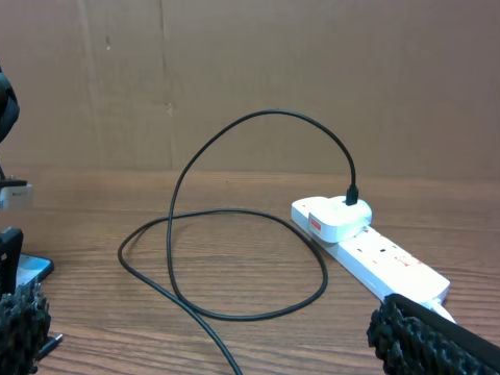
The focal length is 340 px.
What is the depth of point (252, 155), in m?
0.62
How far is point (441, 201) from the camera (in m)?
0.51
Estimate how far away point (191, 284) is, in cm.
36.5
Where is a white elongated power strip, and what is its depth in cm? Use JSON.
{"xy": [389, 270], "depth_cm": 33.3}
